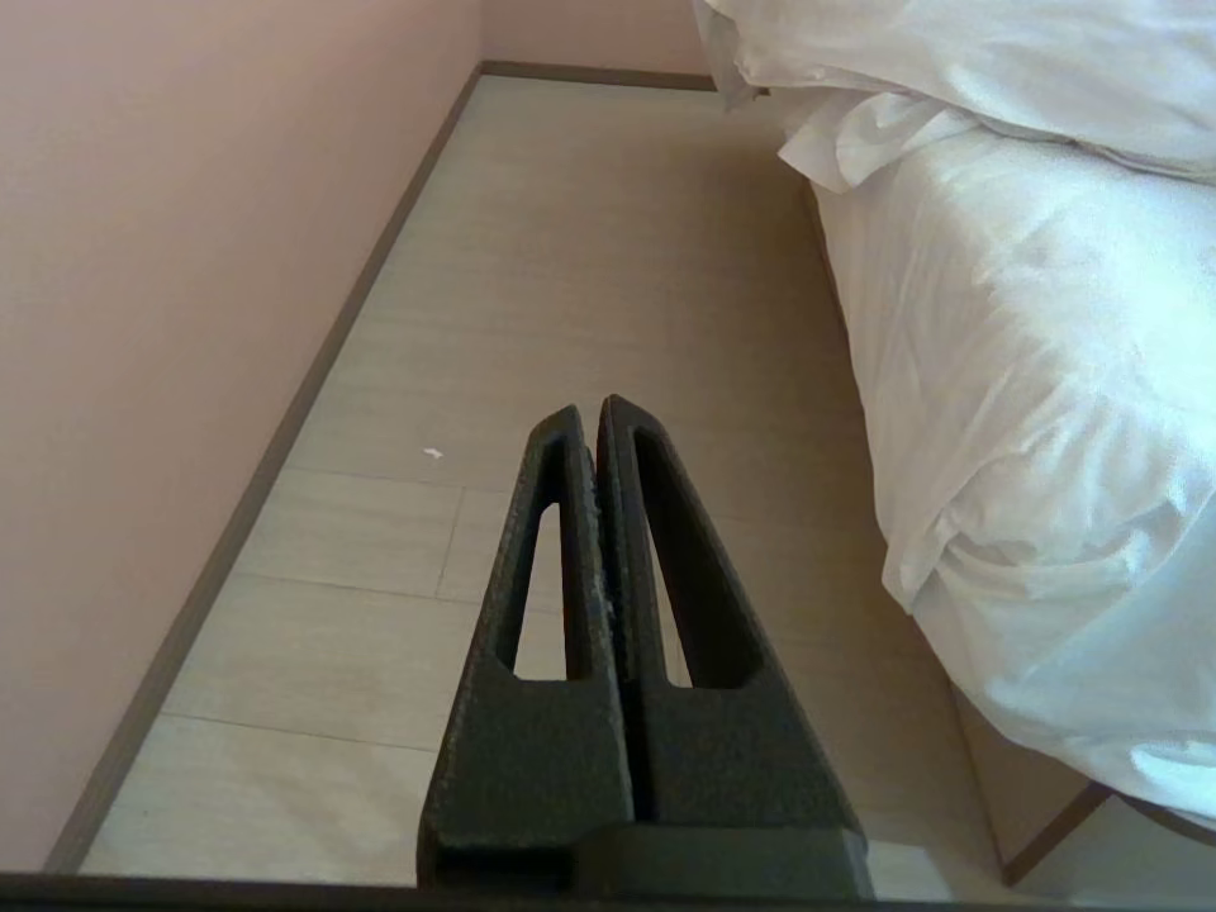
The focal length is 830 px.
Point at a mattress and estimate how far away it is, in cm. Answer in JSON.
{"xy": [1083, 299], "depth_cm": 49.1}
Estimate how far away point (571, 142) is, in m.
1.859
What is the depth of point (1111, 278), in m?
0.495
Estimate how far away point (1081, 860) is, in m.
0.702
